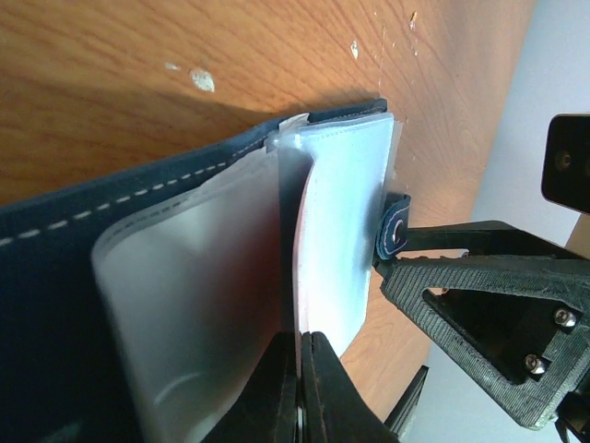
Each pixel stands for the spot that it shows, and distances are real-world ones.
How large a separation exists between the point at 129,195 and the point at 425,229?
147 mm

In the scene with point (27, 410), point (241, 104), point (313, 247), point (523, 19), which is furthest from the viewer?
point (523, 19)

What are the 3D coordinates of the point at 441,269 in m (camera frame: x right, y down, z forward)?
(0.056, 0.017, 0.135)

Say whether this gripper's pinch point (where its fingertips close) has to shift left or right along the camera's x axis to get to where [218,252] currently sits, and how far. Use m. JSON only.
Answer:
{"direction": "left", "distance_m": 0.018}

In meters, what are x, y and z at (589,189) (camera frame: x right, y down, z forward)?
(0.131, -0.015, 0.157)

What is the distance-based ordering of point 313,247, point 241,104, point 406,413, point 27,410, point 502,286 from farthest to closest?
1. point 406,413
2. point 502,286
3. point 313,247
4. point 241,104
5. point 27,410

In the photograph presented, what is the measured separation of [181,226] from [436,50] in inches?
7.30

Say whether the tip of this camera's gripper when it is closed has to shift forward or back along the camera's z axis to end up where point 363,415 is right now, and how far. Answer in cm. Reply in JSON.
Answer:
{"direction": "back", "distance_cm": 3.9}

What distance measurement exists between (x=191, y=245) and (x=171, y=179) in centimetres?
1.5

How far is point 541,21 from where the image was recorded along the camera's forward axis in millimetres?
589

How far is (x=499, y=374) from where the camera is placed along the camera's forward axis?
13.8 cm

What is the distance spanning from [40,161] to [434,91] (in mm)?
214

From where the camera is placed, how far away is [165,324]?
73mm

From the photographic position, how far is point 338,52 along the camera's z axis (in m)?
0.111

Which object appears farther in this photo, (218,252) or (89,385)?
(218,252)

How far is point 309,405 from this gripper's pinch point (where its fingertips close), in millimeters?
30

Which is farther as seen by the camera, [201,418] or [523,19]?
[523,19]

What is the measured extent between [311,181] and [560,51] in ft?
2.274

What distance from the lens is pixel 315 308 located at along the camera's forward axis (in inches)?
4.68

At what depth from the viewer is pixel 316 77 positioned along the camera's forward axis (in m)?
0.105

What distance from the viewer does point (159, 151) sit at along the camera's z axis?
68 millimetres

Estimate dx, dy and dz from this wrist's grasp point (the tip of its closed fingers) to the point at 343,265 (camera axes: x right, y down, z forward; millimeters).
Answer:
(17, -19, 35)

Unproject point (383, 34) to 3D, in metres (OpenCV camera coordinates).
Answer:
(0.034, -0.071, 0.135)

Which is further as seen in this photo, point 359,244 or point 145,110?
point 359,244

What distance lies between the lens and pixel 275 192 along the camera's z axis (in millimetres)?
96

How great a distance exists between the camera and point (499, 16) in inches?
12.60

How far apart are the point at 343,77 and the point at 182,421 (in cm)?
10.9
